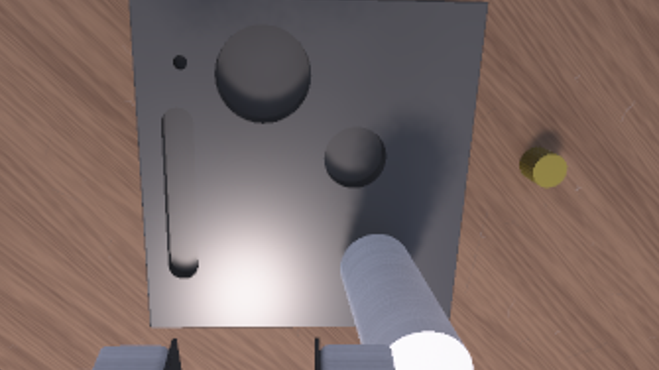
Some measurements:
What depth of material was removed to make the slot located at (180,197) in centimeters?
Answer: Around 0.6 cm
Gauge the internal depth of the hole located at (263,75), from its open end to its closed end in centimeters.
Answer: Around 1.1 cm
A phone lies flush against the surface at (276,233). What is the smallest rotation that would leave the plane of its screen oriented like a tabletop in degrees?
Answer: Around 0°
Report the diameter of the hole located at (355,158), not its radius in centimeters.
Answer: Around 2.0 cm
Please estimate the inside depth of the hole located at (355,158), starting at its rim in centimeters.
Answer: Around 0.8 cm
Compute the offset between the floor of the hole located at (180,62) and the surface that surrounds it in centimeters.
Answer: Around 0.6 cm
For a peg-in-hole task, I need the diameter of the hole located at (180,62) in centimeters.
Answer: Around 0.4 cm
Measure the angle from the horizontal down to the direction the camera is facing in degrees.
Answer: Around 73°
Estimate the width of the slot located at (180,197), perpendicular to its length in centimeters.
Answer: Around 1.0 cm
